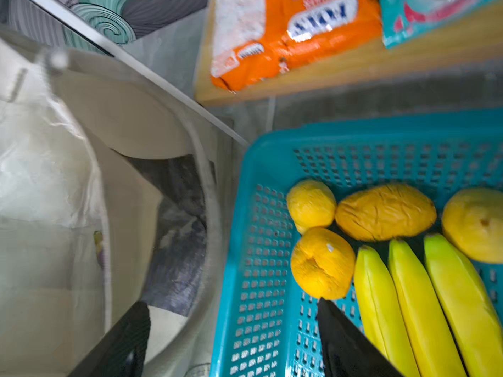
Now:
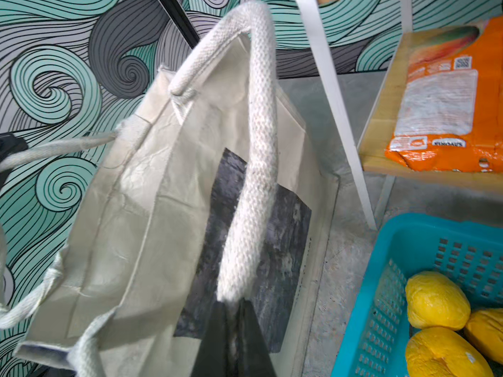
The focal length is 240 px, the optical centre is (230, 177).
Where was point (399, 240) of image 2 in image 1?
[261, 163]
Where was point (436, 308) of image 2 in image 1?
[305, 213]
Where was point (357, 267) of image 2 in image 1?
hidden
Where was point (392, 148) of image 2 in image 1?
[213, 74]
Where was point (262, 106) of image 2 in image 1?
moved
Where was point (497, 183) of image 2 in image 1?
[296, 79]
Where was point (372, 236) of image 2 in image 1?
hidden
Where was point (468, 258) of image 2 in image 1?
[320, 158]
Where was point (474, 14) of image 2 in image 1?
out of view
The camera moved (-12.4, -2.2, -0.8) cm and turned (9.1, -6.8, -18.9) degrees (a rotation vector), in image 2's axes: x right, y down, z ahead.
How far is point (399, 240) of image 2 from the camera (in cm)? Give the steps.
Match in image 1: (261, 163)
Lens distortion: small
Corrected for the turn = (261, 163) rotated by (-9.1, 6.8, 18.9) degrees = (287, 217)
Disparity in x = 287 − 399 = -112 px
Pixels from centre = 287 − 230 = 57 px
Depth = (focal length × move right − pixels from centre × move ahead) ÷ disparity = (240 × (-12.4) − 57 × (-0.8)) ÷ (-112) = (-2976 − (-45.6)) ÷ (-112) = -2930.4 ÷ (-112) = 26.2 cm
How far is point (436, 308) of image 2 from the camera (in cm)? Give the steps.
Match in image 1: (305, 213)
Lens distortion: small, but non-square pixels can throw off triangulation
Depth by eye ≈ 24.5 cm
